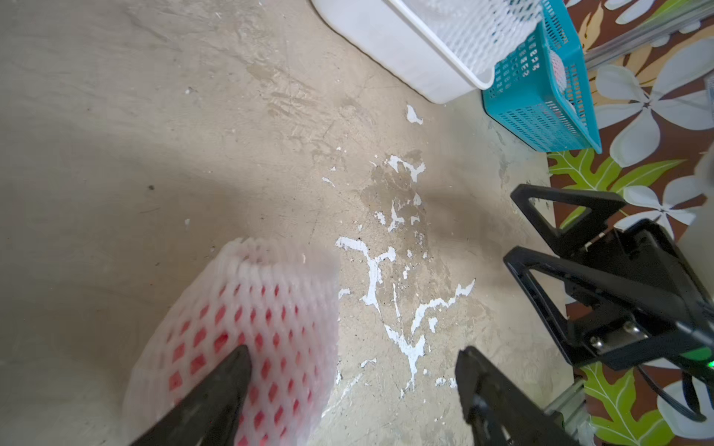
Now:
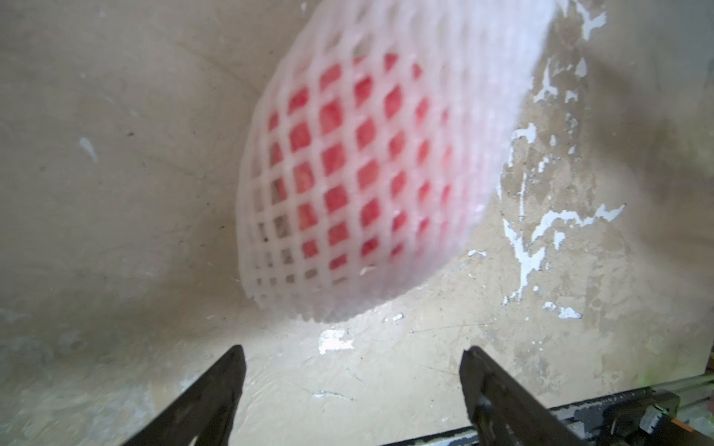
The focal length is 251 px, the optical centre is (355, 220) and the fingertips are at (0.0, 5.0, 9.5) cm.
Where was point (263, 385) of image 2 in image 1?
out of view
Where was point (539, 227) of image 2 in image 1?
[415, 320]
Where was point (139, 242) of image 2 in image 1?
out of view
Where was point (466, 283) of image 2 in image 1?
[364, 393]
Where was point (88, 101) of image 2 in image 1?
out of view
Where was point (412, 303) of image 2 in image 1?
[317, 434]
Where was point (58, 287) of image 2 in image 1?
out of view
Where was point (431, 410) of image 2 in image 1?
out of view
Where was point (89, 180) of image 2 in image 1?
out of view
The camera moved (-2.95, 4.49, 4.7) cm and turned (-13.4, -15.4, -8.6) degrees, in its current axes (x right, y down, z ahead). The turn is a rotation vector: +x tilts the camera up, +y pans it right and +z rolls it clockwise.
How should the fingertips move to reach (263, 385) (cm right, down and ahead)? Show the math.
In image 1: out of view, so can't triangulate
Depth by eye ≈ 13.0 cm
Right of the camera ≈ -4.8 cm
Down from the camera ≈ 8.1 cm
Offset = (right, down, depth) - fingertips = (-4.8, 8.1, 13.0) - (0.0, 5.0, 9.5) = (-4.8, 3.1, 3.5) cm
Between the fingers? no
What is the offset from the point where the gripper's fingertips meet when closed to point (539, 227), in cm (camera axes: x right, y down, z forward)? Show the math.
In image 1: (415, 320)
Lens distortion: small
Without the rotation = (415, 320) rotated by (13.4, 15.4, 8.6) degrees = (473, 276)
Parallax in x = 473 - 539 = -66 px
Pixels from centre = 473 - 355 = 118 px
Depth = (focal length × move right - pixels from centre × move ahead) / parallax = (251 × (-2.95) - 118 × 4.7) / (-66) = (-740.45 - 554.6) / (-66) = -1295.05 / (-66) = 19.6 cm
Right of the camera = (x - centre x) × depth / focal length = (539 - 355) × 19.6 / 251 = 14.4 cm
Down from the camera = (y - centre y) × depth / focal length = (227 - 220) × 19.6 / 251 = 0.5 cm
Offset = (right, down, depth) - fingertips = (14.4, 0.5, 19.6) - (0.0, 5.0, 9.5) = (14.4, -4.5, 10.1) cm
Between the fingers? no
